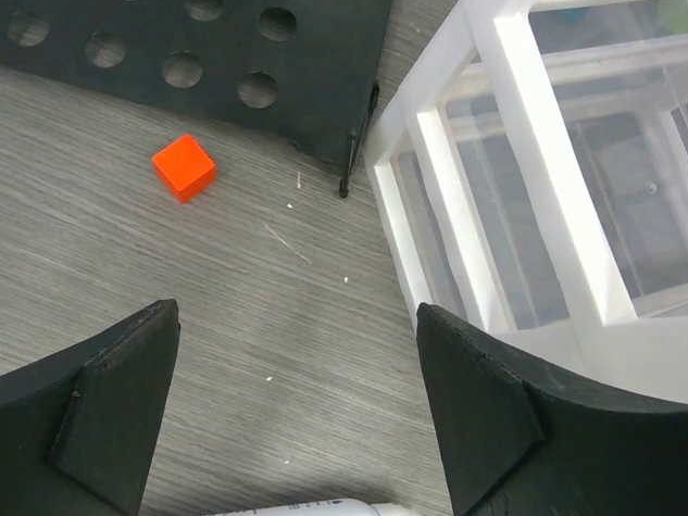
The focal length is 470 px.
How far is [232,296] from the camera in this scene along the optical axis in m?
0.260

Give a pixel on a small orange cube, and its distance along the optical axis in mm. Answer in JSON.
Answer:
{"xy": [183, 166], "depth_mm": 246}

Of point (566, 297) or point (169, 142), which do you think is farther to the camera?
point (169, 142)

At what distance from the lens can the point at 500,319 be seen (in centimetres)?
20.9

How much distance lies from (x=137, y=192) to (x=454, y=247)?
0.175 meters

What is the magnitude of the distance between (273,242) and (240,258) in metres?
0.021

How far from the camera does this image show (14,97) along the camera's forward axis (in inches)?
9.87

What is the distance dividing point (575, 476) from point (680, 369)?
88mm

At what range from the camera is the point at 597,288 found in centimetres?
14.9

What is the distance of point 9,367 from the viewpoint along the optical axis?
0.223 metres

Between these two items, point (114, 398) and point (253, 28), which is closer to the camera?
point (114, 398)

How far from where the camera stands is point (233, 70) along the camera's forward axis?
28.1 cm

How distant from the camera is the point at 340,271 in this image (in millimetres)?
280

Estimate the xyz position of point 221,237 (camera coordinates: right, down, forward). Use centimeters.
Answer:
(-7.1, -1.2, 26.5)

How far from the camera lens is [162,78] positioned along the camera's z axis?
0.269 meters

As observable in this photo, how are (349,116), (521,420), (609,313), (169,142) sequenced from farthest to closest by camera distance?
1. (349,116)
2. (169,142)
3. (609,313)
4. (521,420)

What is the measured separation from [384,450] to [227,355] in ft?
0.337

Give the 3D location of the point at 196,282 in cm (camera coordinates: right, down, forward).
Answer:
(-8.3, 1.4, 25.7)
